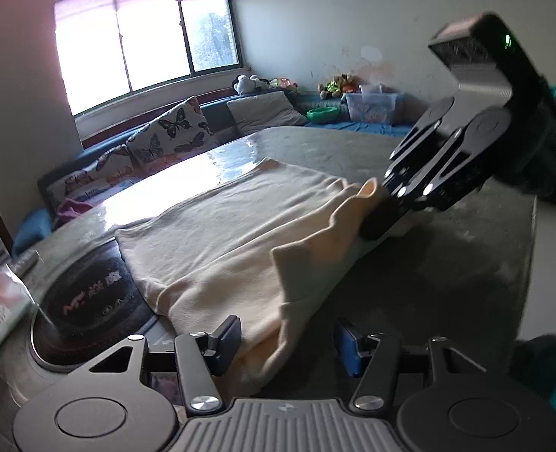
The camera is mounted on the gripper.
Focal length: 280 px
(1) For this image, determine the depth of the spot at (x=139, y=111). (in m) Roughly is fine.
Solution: 2.32
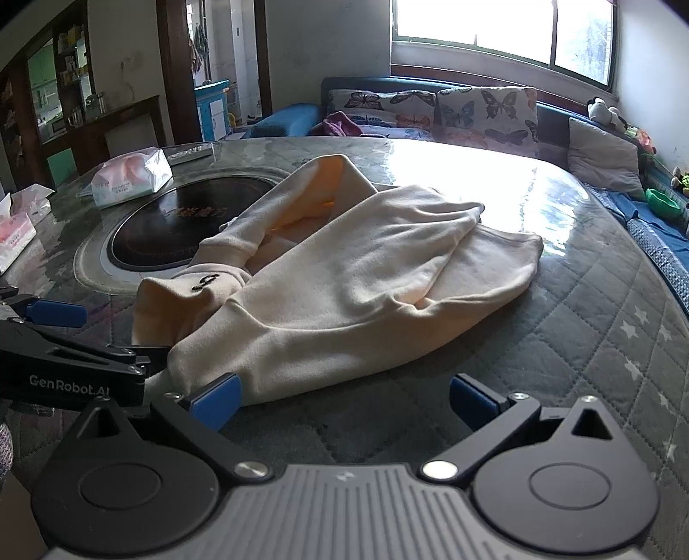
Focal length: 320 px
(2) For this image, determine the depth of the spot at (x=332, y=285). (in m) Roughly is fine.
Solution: 0.22
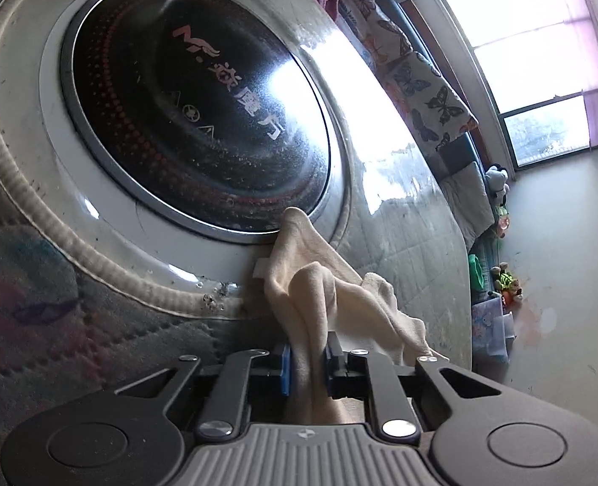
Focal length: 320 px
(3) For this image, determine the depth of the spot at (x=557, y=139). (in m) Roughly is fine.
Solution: 2.23
